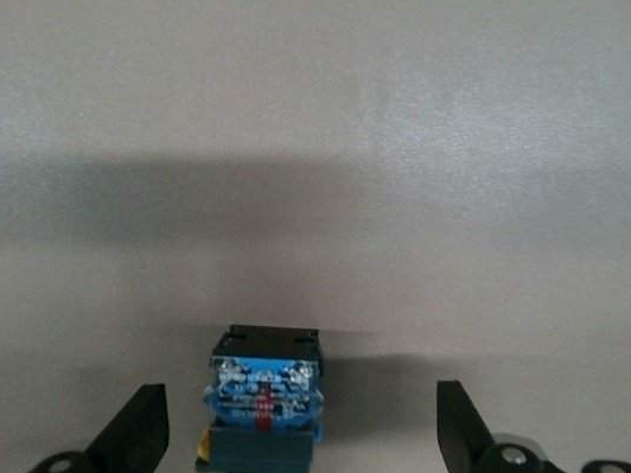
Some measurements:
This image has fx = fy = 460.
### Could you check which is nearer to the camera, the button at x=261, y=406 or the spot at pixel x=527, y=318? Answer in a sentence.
Of the two, the button at x=261, y=406 and the spot at pixel x=527, y=318, the one nearest the camera is the button at x=261, y=406.

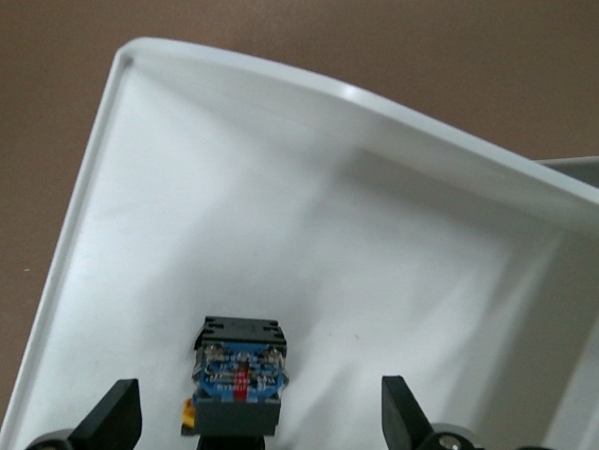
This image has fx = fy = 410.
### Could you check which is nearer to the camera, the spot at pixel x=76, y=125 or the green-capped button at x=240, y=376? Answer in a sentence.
Of the two, the spot at pixel x=76, y=125 and the green-capped button at x=240, y=376, the one nearest the camera is the green-capped button at x=240, y=376.

